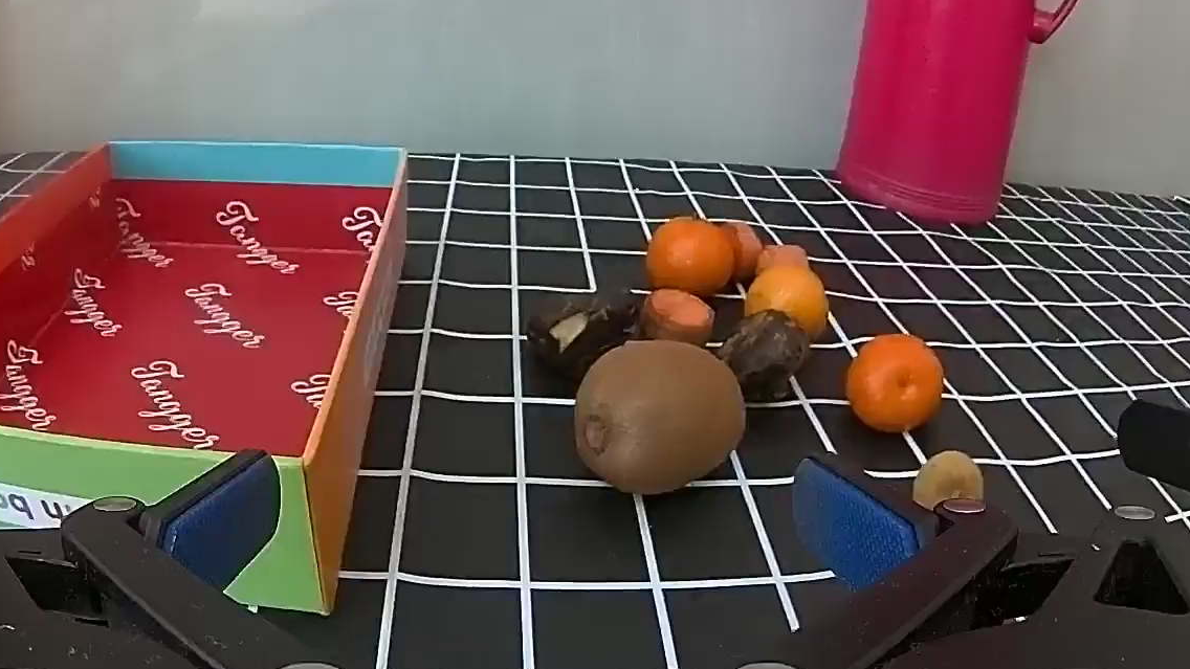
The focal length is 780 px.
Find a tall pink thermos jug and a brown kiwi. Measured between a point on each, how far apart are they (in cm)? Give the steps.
Tall pink thermos jug: at (955, 20), depth ~ 46.7 cm
Brown kiwi: at (658, 407), depth ~ 23.9 cm
Difference across the image ~ 33.2 cm
Depth difference = 46.7 - 23.9 = 22.8 cm
Distance = sqrt(difference across the image**2 + depth difference**2) = sqrt(33.2**2 + 22.8**2) = 40.3 cm
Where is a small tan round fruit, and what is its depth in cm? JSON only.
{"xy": [949, 473], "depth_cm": 23.5}
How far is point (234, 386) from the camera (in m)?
0.29
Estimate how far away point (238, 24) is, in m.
0.56
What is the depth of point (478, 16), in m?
0.56
